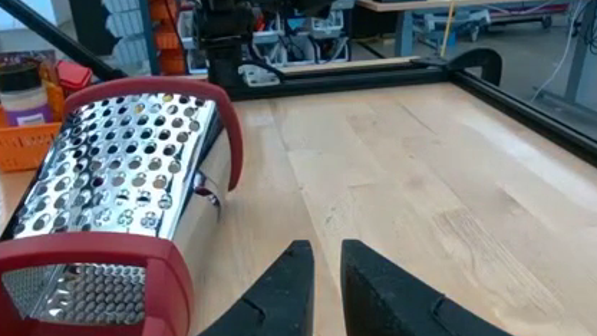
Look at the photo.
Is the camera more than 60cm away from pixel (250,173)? No
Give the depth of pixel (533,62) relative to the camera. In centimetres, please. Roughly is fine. 333cm
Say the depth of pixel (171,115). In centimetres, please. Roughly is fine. 30cm
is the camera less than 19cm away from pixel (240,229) No
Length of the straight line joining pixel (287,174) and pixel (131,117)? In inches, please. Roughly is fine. 6in
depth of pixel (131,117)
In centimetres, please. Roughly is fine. 29cm
